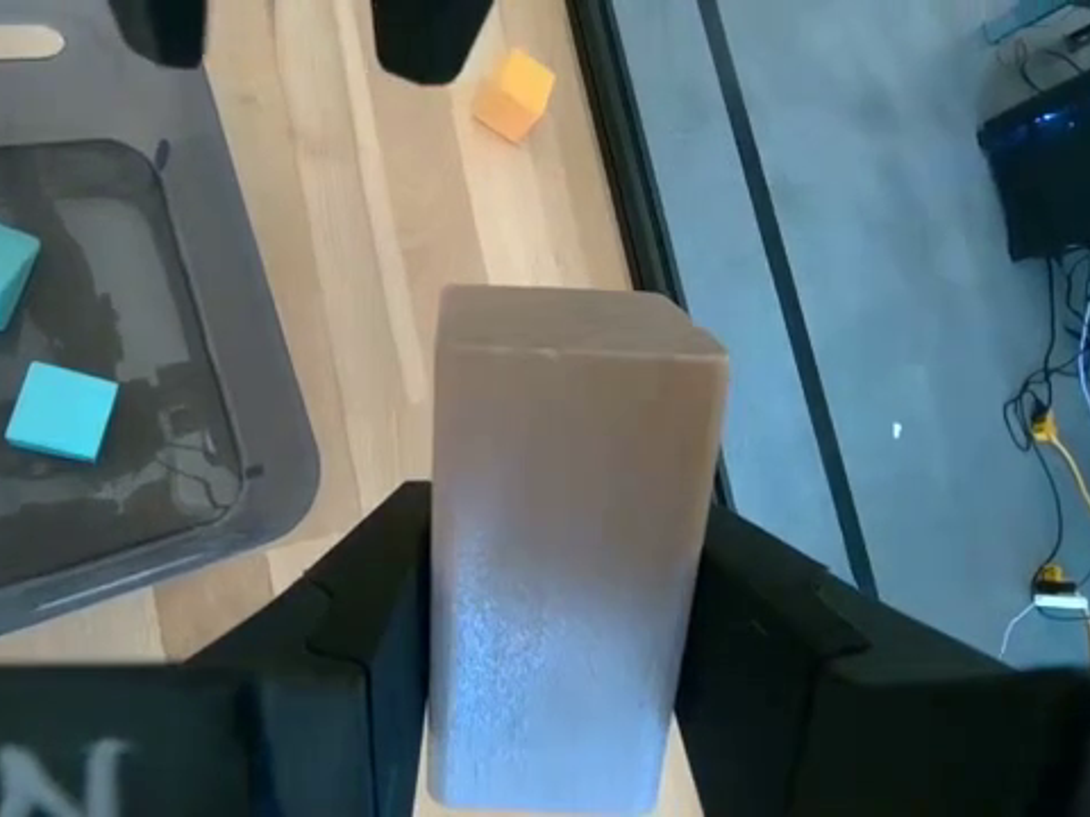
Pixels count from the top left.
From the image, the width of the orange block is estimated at 3 cm.
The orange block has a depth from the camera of 40 cm.
